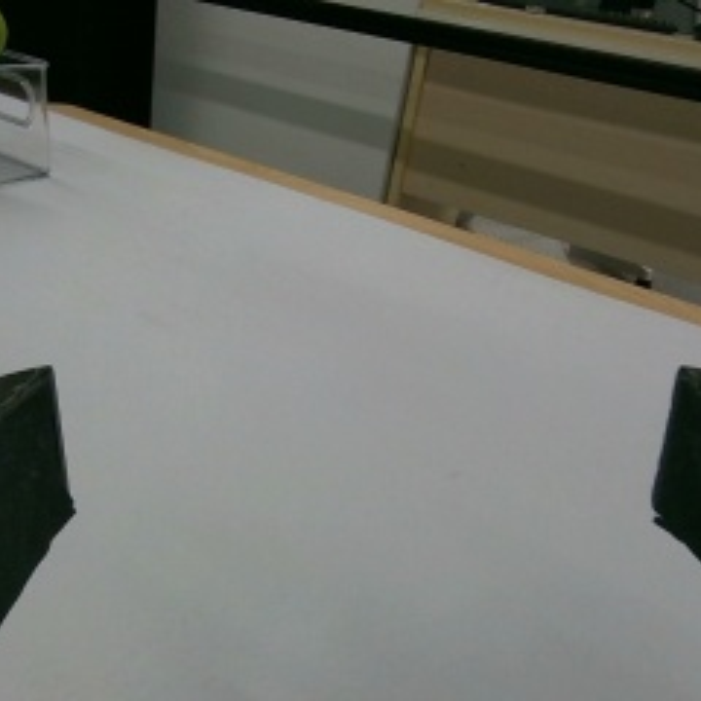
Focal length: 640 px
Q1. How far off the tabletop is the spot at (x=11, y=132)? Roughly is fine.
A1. It's 0.03 metres up.

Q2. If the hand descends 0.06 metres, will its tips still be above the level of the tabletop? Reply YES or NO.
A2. YES

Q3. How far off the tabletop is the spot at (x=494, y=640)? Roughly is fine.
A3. It's 0.00 metres up.

